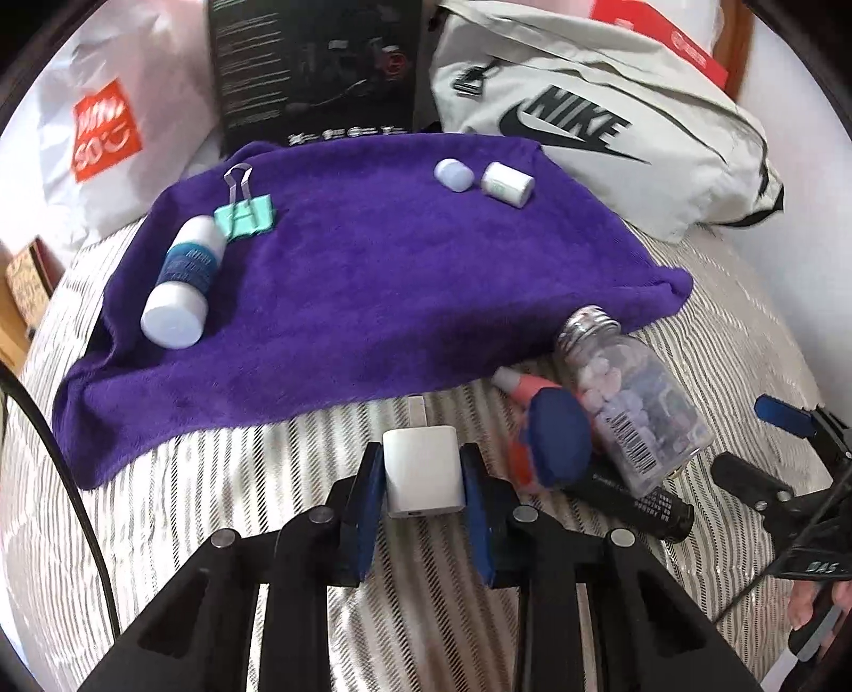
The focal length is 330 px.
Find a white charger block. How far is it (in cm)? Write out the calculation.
Position in the image: (423, 470)
Edges: (384, 459), (458, 453)
Size in the image = √((458 − 384)² + (459 − 453)²) = 74 px
Real size ≈ 2.4 cm
Distance from the camera = focal length × real size / size in the image = 330 × 2.4 / 74 = 10.7 cm
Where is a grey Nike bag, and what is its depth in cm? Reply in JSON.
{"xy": [601, 123], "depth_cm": 19.2}
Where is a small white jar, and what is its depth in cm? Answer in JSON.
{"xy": [506, 183], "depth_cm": 21.1}
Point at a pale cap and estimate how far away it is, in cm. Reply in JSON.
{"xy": [453, 175], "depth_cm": 21.8}
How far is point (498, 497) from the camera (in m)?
0.086
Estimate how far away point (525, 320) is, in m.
0.127
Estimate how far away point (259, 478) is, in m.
0.119
